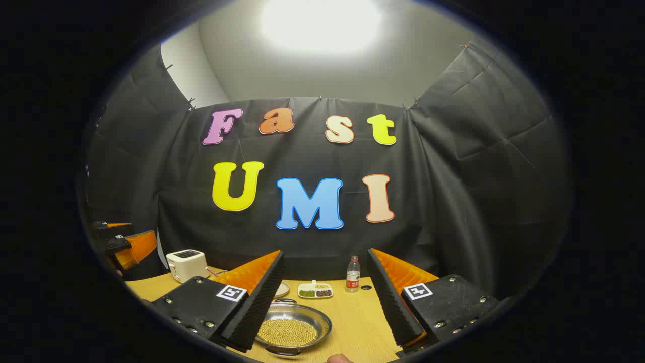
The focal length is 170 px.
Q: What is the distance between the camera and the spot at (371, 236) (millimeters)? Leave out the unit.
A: 828
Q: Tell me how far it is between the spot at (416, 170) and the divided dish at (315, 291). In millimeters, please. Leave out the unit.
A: 967
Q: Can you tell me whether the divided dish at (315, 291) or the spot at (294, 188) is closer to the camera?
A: divided dish at (315, 291)
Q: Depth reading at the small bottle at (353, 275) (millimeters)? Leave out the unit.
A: 620
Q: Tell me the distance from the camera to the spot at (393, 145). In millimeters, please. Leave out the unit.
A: 974
